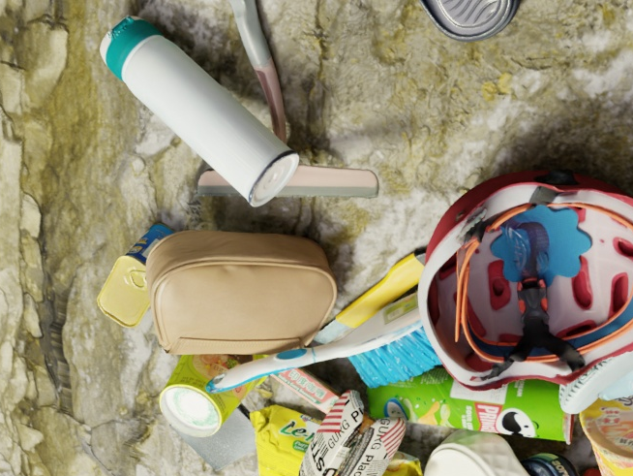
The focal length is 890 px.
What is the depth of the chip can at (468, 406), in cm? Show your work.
Opposite edges: (367, 391), (573, 417)
Actual size across the view ≈ 23.9 cm
Size in pixels = √((573 - 367)² + (417 - 391)²) = 208 px
Distance from the camera = focal length × actual size / size in pixels = 890 × 23.9 / 208 = 102.3 cm
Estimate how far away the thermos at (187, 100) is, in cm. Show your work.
Opposite edges: (112, 27), (283, 189)
Actual size across the view ≈ 23.2 cm
Size in pixels = √((283 - 112)² + (189 - 27)²) = 236 px
Distance from the camera = focal length × actual size / size in pixels = 890 × 23.2 / 236 = 87.5 cm
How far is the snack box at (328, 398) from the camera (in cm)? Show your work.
Opposite edges: (284, 371), (363, 429)
Actual size across the view ≈ 11.9 cm
Size in pixels = √((363 - 284)² + (429 - 371)²) = 98 px
Distance from the camera = focal length × actual size / size in pixels = 890 × 11.9 / 98 = 108.1 cm
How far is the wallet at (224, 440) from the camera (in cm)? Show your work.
Opposite edges: (183, 441), (249, 413)
Actual size across the view ≈ 9.8 cm
Size in pixels = √((249 - 183)² + (441 - 413)²) = 72 px
Distance from the camera = focal length × actual size / size in pixels = 890 × 9.8 / 72 = 121.1 cm
